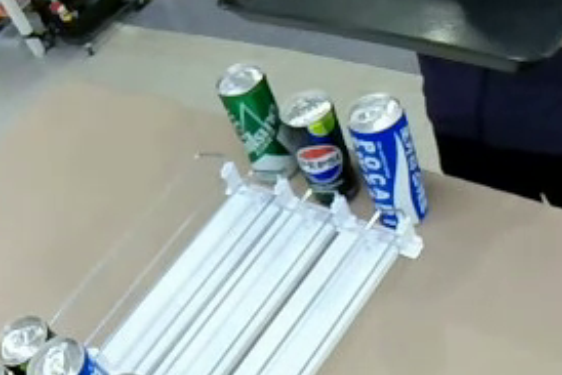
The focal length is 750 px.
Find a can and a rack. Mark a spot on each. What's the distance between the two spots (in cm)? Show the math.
Can: pixel (380, 128), depth ≈ 61.2 cm
Rack: pixel (234, 326), depth ≈ 75.3 cm
Difference across the image ≈ 21.8 cm
Depth difference = 75.3 - 61.2 = 14.1 cm
Total distance = √(difference across the image² + depth difference²) = √(21.8² + 14.1²) = 26.0 cm
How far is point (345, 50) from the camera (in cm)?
227.0
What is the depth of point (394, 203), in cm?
68.8
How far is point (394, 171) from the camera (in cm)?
65.3
